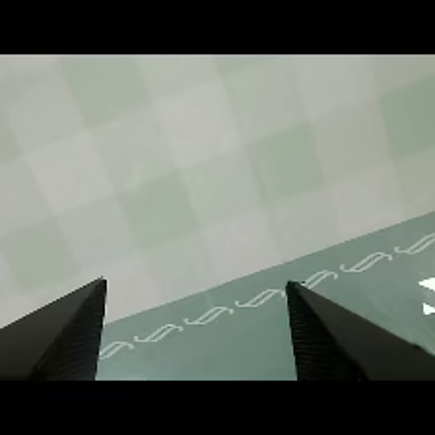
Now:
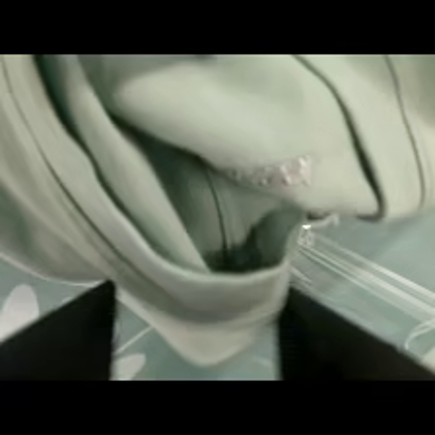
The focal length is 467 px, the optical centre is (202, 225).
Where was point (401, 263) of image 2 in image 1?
out of view
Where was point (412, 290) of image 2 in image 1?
out of view
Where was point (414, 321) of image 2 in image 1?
out of view
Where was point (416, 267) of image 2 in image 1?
out of view
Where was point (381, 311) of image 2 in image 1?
out of view
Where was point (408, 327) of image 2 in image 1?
out of view
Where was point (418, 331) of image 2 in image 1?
out of view
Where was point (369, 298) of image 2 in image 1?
out of view
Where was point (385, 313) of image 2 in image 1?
out of view
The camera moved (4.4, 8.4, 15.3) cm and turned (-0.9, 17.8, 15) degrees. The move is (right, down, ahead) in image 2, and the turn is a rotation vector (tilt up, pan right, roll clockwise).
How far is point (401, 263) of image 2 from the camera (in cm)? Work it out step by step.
Same point in image 1: out of view, so can't triangulate
Depth by eye ≈ 24.6 cm
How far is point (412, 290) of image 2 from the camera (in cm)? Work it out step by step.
Same point in image 1: out of view, so can't triangulate
Depth by eye ≈ 25.5 cm
